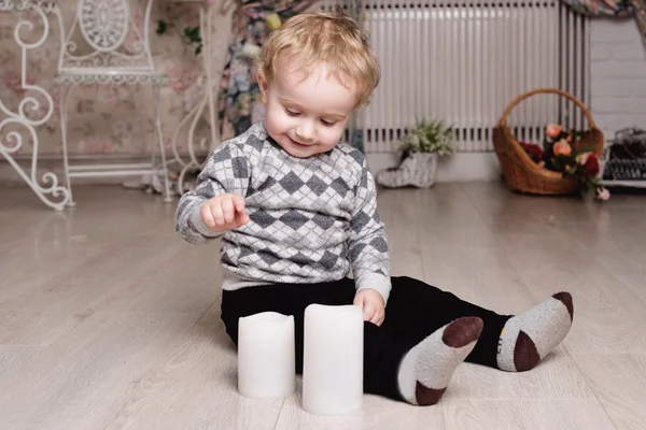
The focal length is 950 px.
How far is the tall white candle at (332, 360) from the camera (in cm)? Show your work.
Edge pixels: (333, 306), (332, 416)
True size ≈ 14.5 cm
Size in the image = √((333 - 332)² + (416 - 306)²) = 110 px
Distance = focal length × true size / size in the image = 950 × 14.5 / 110 = 125.2 cm
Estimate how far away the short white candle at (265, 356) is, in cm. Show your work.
Edge pixels: (266, 312), (265, 399)
True size ≈ 12.1 cm
Size in the image = √((266 - 265)² + (399 - 312)²) = 87 px
Distance = focal length × true size / size in the image = 950 × 12.1 / 87 = 132.1 cm
